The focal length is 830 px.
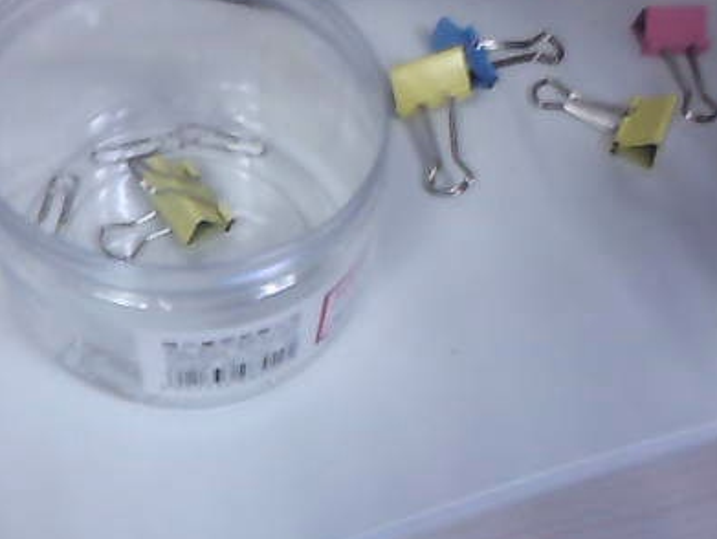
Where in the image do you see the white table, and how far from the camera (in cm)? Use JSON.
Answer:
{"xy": [532, 384], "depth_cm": 24.3}

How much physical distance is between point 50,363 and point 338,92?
107mm

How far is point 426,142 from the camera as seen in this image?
286 millimetres

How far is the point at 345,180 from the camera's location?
10.61 inches

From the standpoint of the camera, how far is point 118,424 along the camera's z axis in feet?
0.720

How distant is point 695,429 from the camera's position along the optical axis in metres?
0.243

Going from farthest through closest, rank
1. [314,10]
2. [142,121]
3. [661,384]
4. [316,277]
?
[142,121]
[661,384]
[314,10]
[316,277]

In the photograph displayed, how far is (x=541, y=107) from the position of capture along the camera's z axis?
0.987ft

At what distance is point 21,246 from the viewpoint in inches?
6.93

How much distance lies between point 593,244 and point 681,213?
3.6cm

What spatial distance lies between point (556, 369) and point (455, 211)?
0.201ft

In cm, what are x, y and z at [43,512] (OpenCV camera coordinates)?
(-7.9, 6.1, 20.5)

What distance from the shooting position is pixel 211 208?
0.831 ft

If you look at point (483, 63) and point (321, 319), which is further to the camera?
point (483, 63)

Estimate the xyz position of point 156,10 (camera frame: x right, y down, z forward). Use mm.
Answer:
(-54, -69, 229)

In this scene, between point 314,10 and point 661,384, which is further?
point 661,384

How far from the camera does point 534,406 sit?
239 millimetres

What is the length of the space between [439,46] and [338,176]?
70mm
